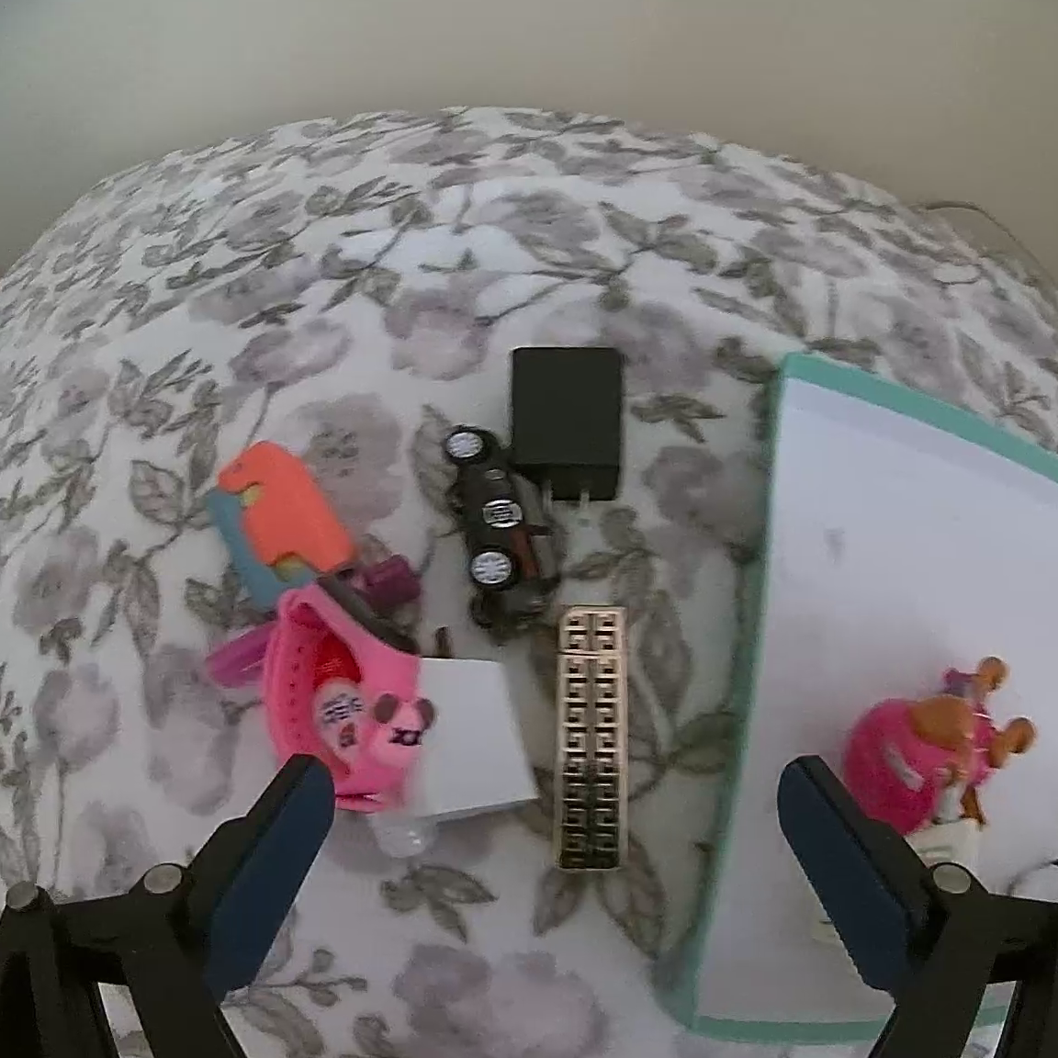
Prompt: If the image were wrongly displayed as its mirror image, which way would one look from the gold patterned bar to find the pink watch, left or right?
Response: right

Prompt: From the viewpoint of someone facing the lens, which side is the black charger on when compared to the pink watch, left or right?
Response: left

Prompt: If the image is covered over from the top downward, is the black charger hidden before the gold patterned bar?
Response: yes

